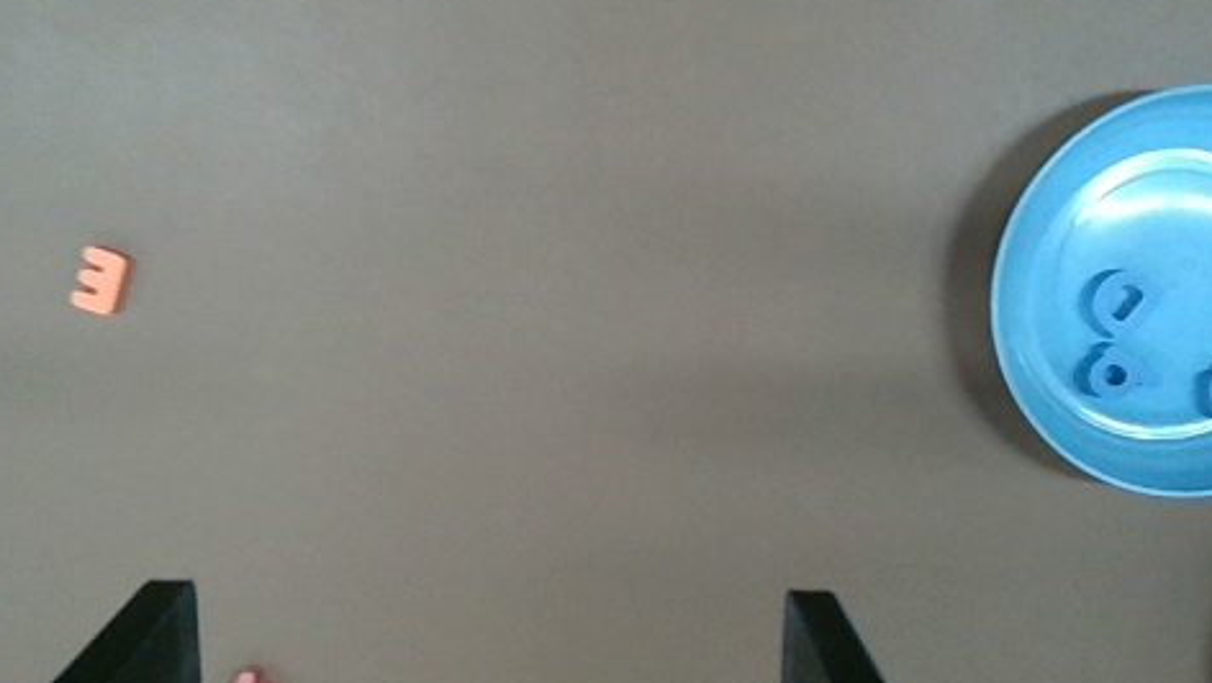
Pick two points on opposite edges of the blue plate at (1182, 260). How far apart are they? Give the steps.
Physical span ≈ 19.6 cm
Edge pixels: (1179, 88), (1179, 494)
Span in pixels = 494 - 88 = 406 px
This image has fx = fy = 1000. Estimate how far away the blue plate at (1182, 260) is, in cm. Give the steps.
Depth = focal length · physical span / span in pixels = 1000 · 19.6 / 406 = 48.3 cm
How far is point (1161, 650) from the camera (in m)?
0.52
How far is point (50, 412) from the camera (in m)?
0.51
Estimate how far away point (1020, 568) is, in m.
0.51
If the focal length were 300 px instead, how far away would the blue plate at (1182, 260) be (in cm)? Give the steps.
Depth = focal length · physical span / span in pixels = 300 · 19.6 / 406 = 14.5 cm
